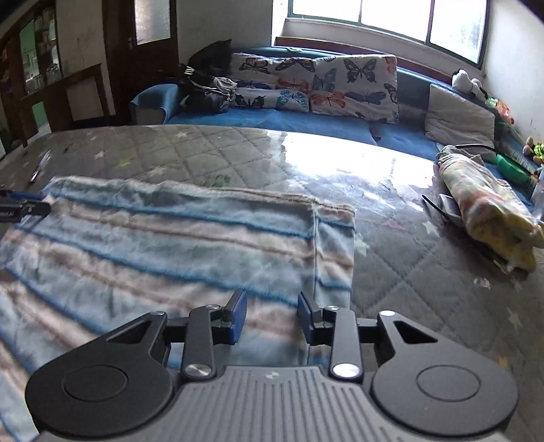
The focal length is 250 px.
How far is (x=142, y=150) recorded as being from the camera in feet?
1.109

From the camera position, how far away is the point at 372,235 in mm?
226

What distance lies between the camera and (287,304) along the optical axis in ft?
0.556

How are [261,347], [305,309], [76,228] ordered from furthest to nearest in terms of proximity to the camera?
[76,228]
[261,347]
[305,309]

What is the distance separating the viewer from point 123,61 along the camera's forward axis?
178.5cm

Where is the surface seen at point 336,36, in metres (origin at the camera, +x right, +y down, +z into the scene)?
(0.594, -1.826, 1.729)

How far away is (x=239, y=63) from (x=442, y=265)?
1.771 m

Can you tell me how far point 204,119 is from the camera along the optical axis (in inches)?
48.38

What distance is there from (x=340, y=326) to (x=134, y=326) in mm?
73

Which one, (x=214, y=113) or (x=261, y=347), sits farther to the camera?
(x=214, y=113)

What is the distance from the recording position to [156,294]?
0.570 ft

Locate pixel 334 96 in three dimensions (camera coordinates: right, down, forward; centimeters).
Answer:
(40.1, -88.0, 140.2)

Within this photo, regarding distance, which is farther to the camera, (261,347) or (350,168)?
(350,168)

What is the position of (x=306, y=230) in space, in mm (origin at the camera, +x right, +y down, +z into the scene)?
(30, -4, 221)

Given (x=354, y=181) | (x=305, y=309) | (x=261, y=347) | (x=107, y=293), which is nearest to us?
(x=305, y=309)

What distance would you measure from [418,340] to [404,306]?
119 mm

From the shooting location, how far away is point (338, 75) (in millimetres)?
1352

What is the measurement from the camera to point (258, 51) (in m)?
1.445

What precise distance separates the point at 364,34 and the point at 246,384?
2617mm

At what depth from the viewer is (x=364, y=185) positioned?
0.285 meters

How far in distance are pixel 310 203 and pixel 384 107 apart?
1555 mm

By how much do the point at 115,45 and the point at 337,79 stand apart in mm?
2174

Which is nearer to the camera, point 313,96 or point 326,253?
point 326,253
